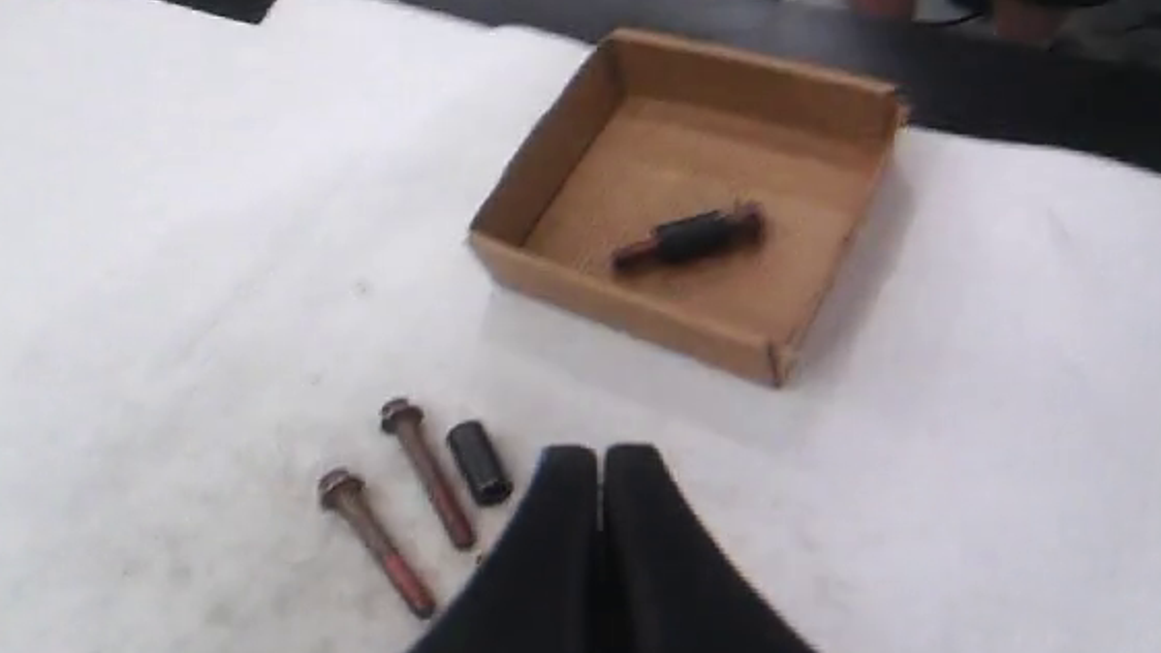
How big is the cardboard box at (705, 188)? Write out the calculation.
True size ~ 16.1 cm
Opposite edges: (539, 125), (847, 243)
Size in the image = sqrt((847 - 539)**2 + (243 - 125)**2) = 330 px
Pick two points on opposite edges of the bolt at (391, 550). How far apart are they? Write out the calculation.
True size ~ 7.1 cm
Opposite edges: (327, 475), (434, 601)
Size in the image = sqrt((434 - 327)**2 + (601 - 475)**2) = 165 px
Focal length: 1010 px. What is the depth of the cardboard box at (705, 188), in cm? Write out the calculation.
Depth = focal length * true size / size in the image = 1010 * 16.1 / 330 = 49.3 cm
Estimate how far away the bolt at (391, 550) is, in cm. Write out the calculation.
Depth = focal length * true size / size in the image = 1010 * 7.1 / 165 = 43.5 cm
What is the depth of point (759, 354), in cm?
41.2
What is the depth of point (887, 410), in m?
0.418
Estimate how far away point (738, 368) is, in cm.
43.3
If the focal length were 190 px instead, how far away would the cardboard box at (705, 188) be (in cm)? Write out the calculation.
Depth = focal length * true size / size in the image = 190 * 16.1 / 330 = 9.3 cm
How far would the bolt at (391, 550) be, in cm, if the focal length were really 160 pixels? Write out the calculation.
Depth = focal length * true size / size in the image = 160 * 7.1 / 165 = 6.9 cm
